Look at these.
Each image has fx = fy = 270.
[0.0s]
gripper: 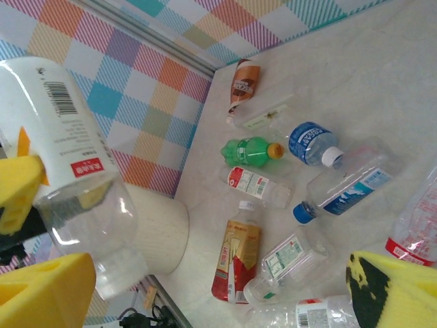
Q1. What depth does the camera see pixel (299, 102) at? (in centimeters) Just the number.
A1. 51.6

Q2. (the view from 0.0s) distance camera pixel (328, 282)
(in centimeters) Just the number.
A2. 38.7

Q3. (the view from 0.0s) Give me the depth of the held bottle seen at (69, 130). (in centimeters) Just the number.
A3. 18.9

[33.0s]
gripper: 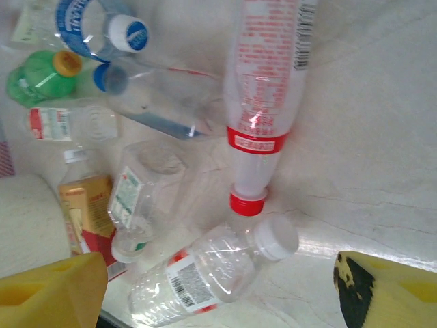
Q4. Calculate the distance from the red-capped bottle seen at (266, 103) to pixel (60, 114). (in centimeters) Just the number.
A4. 25.3

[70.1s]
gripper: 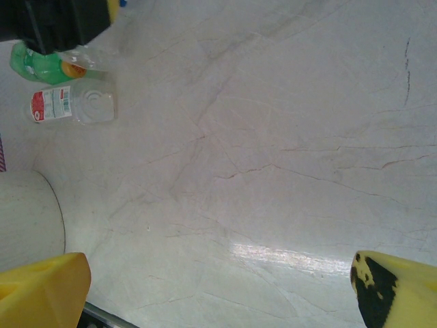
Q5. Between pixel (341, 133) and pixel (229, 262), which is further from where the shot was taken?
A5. pixel (229, 262)

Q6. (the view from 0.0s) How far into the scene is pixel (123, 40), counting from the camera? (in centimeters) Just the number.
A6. 81.5

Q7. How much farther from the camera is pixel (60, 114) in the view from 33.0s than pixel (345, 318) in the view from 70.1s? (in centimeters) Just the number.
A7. 7.5

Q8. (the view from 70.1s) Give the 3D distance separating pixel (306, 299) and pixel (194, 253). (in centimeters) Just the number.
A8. 13.5

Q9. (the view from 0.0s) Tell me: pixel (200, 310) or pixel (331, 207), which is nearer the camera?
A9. pixel (331, 207)

